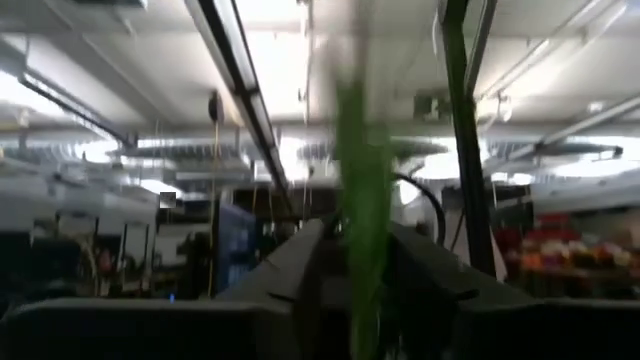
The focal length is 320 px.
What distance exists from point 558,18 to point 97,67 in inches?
156.66

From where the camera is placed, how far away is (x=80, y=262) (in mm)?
4181

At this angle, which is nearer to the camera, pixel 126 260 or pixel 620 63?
pixel 620 63

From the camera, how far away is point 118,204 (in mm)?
4869

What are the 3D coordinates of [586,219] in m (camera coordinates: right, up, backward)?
(3.617, -0.495, -4.392)

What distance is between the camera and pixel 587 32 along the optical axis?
2.61 m

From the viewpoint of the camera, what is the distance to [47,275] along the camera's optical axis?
3.84 metres

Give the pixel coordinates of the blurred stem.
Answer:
(357, 180)

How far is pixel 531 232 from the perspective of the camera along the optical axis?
4718 mm

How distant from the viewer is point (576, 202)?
4549 millimetres

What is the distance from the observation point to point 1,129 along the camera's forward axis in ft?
11.73

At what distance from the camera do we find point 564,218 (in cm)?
454.8

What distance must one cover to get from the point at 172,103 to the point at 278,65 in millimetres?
1541

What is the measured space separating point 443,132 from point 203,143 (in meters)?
3.16

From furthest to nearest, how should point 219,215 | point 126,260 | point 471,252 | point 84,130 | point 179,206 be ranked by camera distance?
point 179,206 > point 126,260 > point 84,130 > point 219,215 > point 471,252

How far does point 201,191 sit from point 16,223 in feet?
7.43

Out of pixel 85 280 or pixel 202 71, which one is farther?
pixel 85 280

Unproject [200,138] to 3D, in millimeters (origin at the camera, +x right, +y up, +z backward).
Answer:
(-1631, 600, -4318)
